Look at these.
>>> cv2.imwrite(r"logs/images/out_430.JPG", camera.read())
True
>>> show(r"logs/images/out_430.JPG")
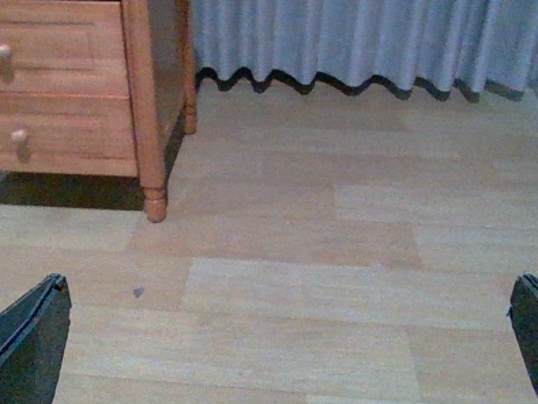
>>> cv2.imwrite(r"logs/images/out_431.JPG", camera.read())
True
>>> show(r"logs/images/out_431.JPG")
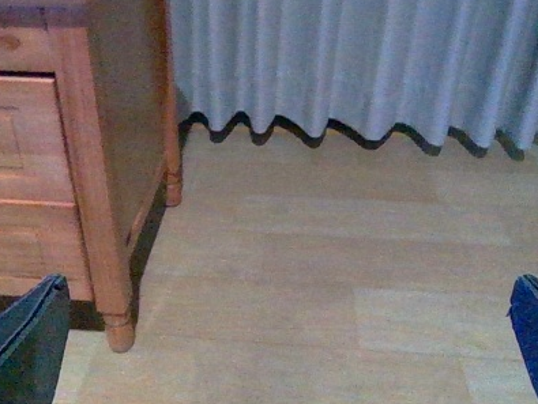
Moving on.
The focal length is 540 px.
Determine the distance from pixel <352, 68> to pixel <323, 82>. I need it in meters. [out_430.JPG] approx. 0.254 meters
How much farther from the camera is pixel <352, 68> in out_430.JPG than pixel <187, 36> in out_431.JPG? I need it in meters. 0.230 meters
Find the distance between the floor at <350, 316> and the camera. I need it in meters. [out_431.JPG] approx. 0.829 meters
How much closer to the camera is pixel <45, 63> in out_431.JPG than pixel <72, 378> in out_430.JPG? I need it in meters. 0.202 meters
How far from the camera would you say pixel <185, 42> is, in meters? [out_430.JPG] approx. 1.095 meters
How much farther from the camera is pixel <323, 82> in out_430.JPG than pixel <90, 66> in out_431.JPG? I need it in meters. 1.056 meters
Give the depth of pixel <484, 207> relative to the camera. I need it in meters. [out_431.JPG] approx. 1.093 meters
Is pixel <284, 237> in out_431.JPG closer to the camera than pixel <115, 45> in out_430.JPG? no
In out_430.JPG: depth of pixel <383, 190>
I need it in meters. approx. 1.118 meters
